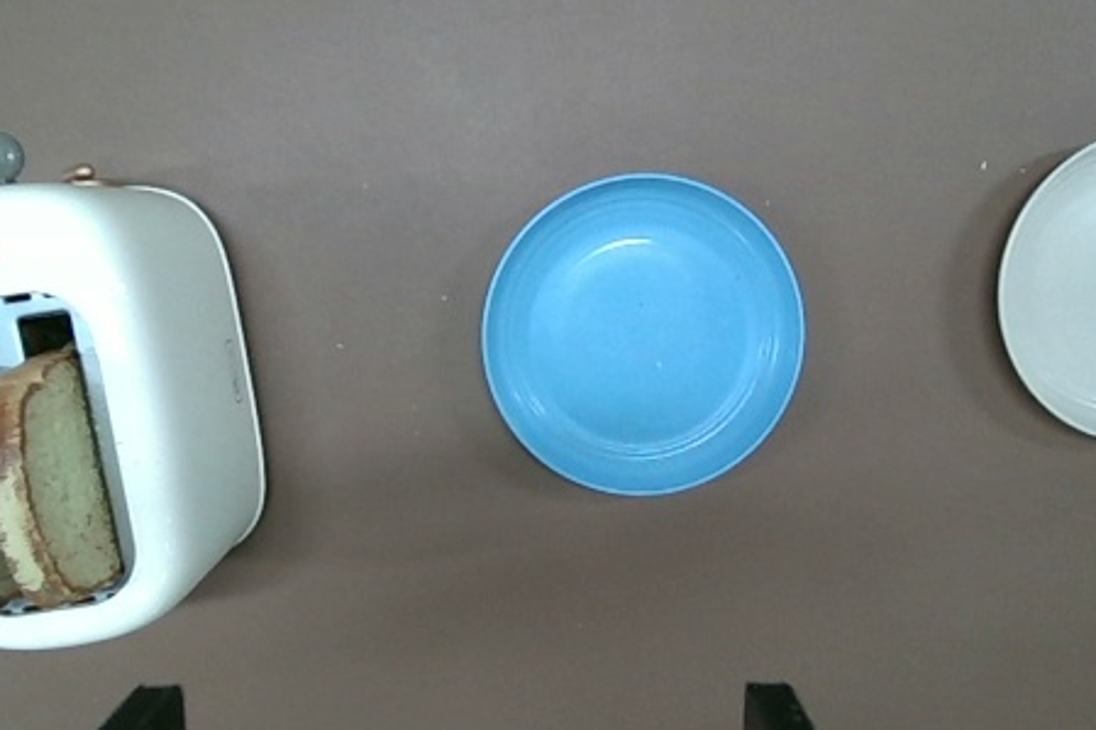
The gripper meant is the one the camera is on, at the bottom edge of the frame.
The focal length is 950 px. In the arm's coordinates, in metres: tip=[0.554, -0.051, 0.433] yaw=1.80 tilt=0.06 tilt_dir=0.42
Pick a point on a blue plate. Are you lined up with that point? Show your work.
Blue plate: pixel (643, 323)
Spot straight below the gripper: (504, 347)
Gap right in the picture ≈ 0.088 m
Gap up in the picture ≈ 0.011 m
Picture right, in the arm's axes = (cos(yaw), sin(yaw)) = (cos(1.80), sin(1.80)) = (-0.227, 0.974)
Picture up, in the arm's axes = (-sin(yaw), cos(yaw)) = (-0.974, -0.227)
Move = gap right * picture right + gap up * picture up = 0.088 * (-0.227, 0.974) + 0.011 * (-0.974, -0.227) = (-0.031, 0.083) m
Target = tip + move = (0.554, -0.051) + (-0.031, 0.083) = (0.523, 0.032) m
Distance to move = sqrt((-0.031)^2 + 0.083^2) = 0.089 m
Lined up (within 0.02 m)? 0.089 >= 0.02, so no
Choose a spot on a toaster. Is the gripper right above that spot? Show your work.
Toaster: pixel (1, 274)
Spot straight below the gripper: (504, 347)
Gap right in the picture ≈ -0.228 m
Gap up in the picture ≈ 0.061 m
Picture right, in the arm's axes = (cos(yaw), sin(yaw)) = (cos(1.80), sin(1.80)) = (-0.227, 0.974)
Picture up, in the arm's axes = (-sin(yaw), cos(yaw)) = (-0.974, -0.227)
Move = gap right * picture right + gap up * picture up = -0.228 * (-0.227, 0.974) + 0.061 * (-0.974, -0.227) = (-0.008, -0.236) m
Target = tip + move = (0.554, -0.051) + (-0.008, -0.236) = (0.546, -0.287) m
Distance to move = sqrt((-0.008)^2 + (-0.236)^2) = 0.236 m
Lined up (within 0.02 m)? 0.236 >= 0.02, so no
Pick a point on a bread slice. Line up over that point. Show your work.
Bread slice: pixel (35, 440)
Spot straight below the gripper: (504, 347)
Gap right in the picture ≈ -0.194 m
Gap up in the picture ≈ -0.006 m
Picture right, in the arm's axes = (cos(yaw), sin(yaw)) = (cos(1.80), sin(1.80)) = (-0.227, 0.974)
Picture up, in the arm's axes = (-sin(yaw), cos(yaw)) = (-0.974, -0.227)
Move = gap right * picture right + gap up * picture up = -0.194 * (-0.227, 0.974) + (-0.006) * (-0.974, -0.227) = (0.050, -0.188) m
Target = tip + move = (0.554, -0.051) + (0.050, -0.188) = (0.604, -0.239) m
Distance to move = sqrt(0.050^2 + (-0.188)^2) = 0.195 m
Already lined up (within 0.02 m)? 0.195 >= 0.02, so no
